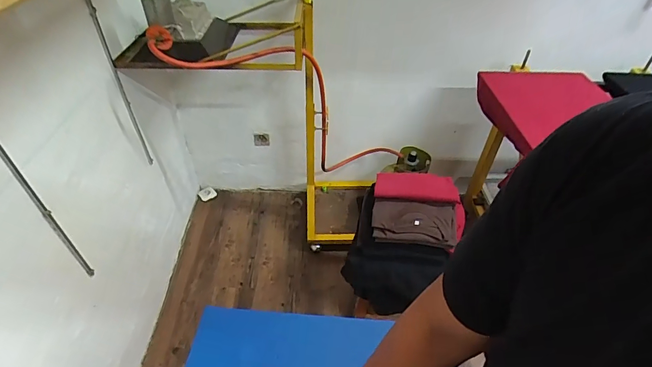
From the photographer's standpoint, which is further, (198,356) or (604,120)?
(198,356)

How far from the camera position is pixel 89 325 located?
109.6 cm

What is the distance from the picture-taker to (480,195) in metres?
1.86

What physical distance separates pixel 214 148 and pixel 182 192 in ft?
0.90

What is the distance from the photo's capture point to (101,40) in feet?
3.67

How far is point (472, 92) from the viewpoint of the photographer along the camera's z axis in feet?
5.68

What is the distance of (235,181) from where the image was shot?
2051 mm

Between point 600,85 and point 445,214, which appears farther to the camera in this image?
point 600,85

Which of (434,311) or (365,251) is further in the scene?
(365,251)

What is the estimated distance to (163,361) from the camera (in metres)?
1.42

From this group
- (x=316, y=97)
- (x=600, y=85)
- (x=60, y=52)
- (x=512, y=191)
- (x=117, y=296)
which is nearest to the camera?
(x=512, y=191)

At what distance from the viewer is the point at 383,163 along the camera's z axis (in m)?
1.98

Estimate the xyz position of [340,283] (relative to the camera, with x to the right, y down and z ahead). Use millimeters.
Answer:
(62, 436, 1632)

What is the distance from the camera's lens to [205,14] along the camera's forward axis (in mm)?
1270

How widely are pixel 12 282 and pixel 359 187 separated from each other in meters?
1.48

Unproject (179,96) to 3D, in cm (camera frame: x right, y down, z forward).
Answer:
(-63.6, -37.8, 162.1)

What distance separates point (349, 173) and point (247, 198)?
23.38 inches

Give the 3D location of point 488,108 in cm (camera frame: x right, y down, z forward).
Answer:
(63.1, -29.1, 144.6)

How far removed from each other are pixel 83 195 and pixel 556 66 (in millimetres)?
1742

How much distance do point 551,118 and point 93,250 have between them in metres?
1.70

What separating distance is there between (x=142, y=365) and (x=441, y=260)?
1.17m

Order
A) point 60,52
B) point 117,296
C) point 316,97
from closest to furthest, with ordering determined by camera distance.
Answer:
1. point 60,52
2. point 117,296
3. point 316,97

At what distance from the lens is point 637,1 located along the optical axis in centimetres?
153.0
